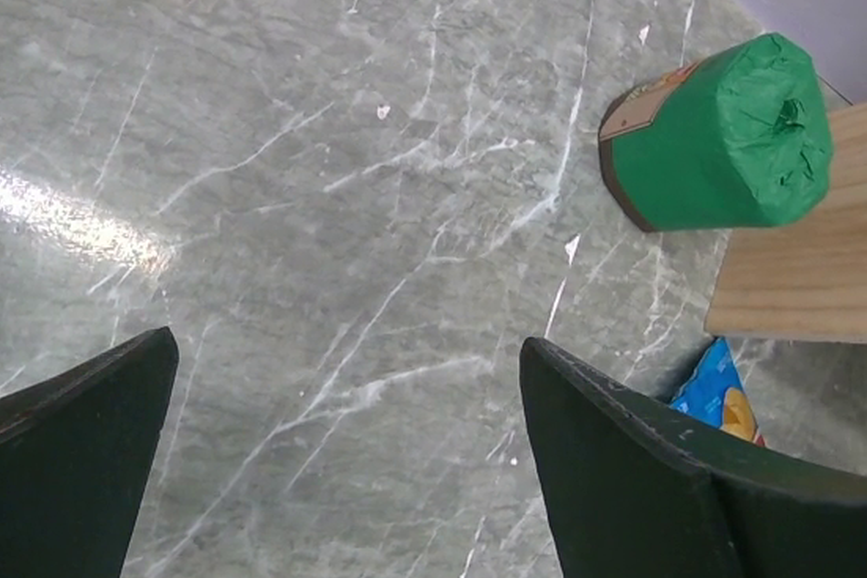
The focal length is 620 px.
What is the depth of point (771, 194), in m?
0.382
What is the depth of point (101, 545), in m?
0.111
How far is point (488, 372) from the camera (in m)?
0.428
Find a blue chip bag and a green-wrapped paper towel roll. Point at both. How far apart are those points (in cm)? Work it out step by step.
Blue chip bag: at (712, 397), depth ≈ 45.8 cm
Green-wrapped paper towel roll: at (719, 145), depth ≈ 37.9 cm
Difference in the image plane ≈ 17.6 cm
Depth difference = 45.8 - 37.9 = 7.9 cm
Straight-line distance = sqrt(difference in the image plane^2 + depth difference^2) = sqrt(17.6^2 + 7.9^2) = 19.3 cm
